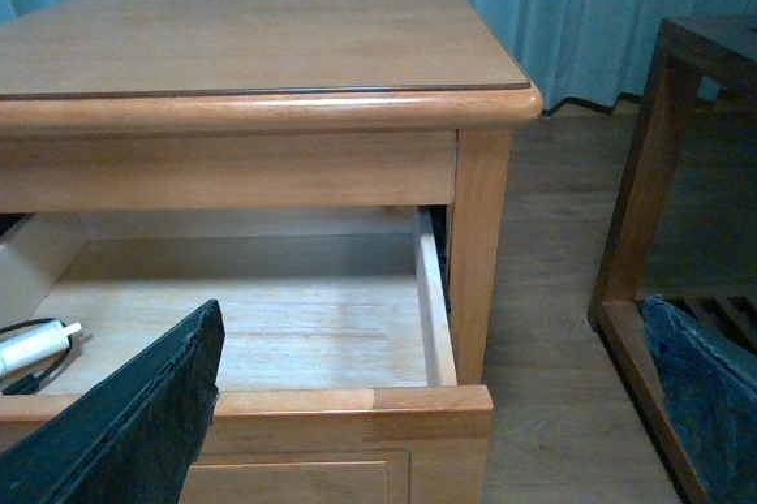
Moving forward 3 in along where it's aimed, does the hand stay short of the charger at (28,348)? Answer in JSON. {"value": true}
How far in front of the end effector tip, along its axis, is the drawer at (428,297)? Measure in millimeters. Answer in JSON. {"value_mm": 201}
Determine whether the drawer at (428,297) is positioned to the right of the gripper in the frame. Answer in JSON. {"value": true}
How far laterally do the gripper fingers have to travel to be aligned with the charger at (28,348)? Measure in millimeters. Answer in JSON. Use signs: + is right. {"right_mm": -264}
